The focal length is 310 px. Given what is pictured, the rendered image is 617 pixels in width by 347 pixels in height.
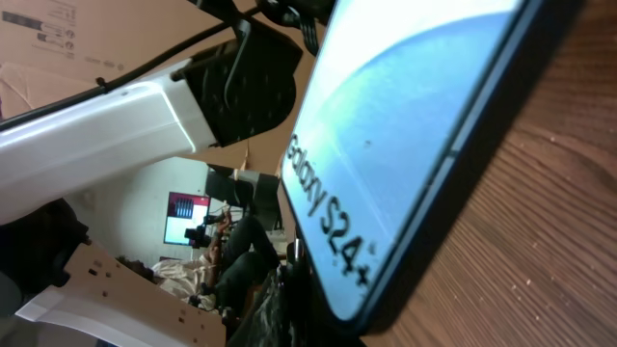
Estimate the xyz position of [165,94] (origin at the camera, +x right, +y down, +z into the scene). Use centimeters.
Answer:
(-9.0, -4.9, 19.9)

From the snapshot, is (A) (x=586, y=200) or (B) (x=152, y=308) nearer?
(A) (x=586, y=200)

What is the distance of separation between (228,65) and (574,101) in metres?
0.21

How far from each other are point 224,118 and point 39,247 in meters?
0.20

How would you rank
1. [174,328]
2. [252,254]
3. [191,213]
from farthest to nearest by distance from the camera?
[191,213]
[252,254]
[174,328]

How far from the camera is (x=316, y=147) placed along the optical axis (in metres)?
0.09

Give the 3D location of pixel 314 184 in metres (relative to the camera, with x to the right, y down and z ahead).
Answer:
(0.002, 0.003, 0.084)

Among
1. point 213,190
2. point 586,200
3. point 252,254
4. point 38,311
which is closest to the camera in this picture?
point 586,200

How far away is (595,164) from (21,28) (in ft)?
2.95

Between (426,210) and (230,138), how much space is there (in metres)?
0.18

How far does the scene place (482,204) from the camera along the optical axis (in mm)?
227

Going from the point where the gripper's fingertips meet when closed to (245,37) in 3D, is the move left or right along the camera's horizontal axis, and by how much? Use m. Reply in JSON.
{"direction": "left", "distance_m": 0.036}

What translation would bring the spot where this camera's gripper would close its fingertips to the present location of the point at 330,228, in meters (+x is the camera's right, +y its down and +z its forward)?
(0.006, -0.022, -0.023)

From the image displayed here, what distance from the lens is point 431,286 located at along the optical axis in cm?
26.1

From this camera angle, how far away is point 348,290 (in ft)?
0.20

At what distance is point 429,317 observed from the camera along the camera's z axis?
0.26 m

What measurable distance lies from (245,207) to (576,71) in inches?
133.78

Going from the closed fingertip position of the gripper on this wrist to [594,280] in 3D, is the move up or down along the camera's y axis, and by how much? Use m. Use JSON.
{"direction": "down", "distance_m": 0.020}

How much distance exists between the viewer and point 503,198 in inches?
8.36

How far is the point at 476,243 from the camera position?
22.6cm

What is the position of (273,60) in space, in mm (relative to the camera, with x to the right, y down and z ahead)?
(-20, -70, 195)

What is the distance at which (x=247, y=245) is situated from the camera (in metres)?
2.14

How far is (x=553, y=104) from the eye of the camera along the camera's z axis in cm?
19.1

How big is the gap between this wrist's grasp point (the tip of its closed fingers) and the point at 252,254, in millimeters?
1932

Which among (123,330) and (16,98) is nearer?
(123,330)

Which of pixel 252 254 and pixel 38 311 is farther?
pixel 252 254

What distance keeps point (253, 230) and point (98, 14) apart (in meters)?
1.73
